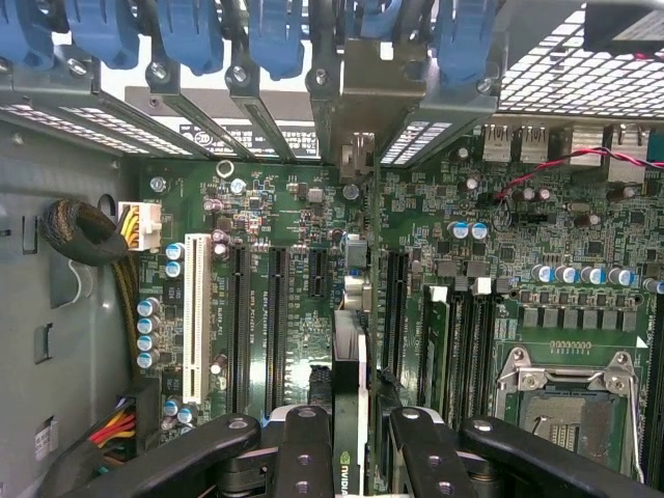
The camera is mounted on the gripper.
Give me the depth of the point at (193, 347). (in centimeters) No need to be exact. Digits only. 21
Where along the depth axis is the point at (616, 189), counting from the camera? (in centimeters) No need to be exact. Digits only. 21
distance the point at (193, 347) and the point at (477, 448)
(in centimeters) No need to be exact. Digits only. 15
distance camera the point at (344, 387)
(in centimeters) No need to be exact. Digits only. 13
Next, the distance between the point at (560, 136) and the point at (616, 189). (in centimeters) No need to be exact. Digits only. 5
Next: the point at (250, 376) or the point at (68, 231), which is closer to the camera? point at (68, 231)
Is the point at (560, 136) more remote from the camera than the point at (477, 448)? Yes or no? Yes
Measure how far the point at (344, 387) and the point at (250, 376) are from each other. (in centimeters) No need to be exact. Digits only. 10
